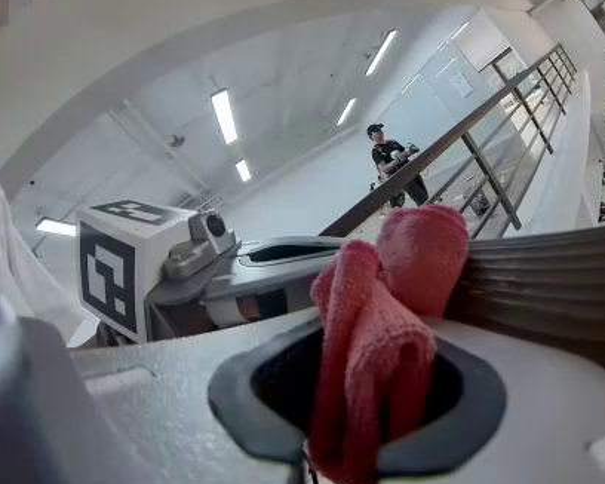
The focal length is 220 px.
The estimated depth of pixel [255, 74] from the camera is 10 ft.
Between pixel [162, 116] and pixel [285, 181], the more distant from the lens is pixel [285, 181].
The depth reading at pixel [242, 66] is 9 ft.
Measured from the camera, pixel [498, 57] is 11 ft away.
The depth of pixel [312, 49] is 10 ft.
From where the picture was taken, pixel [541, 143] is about 4 ft away.
